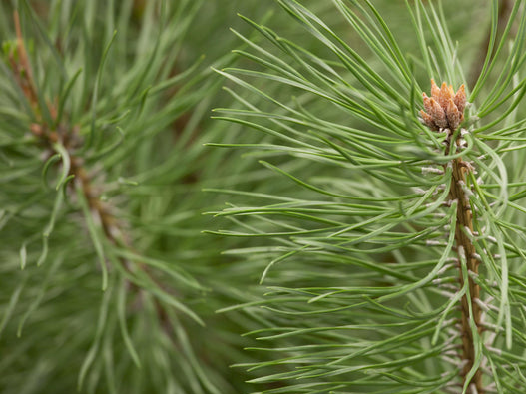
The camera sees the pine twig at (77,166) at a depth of 25.7 cm.
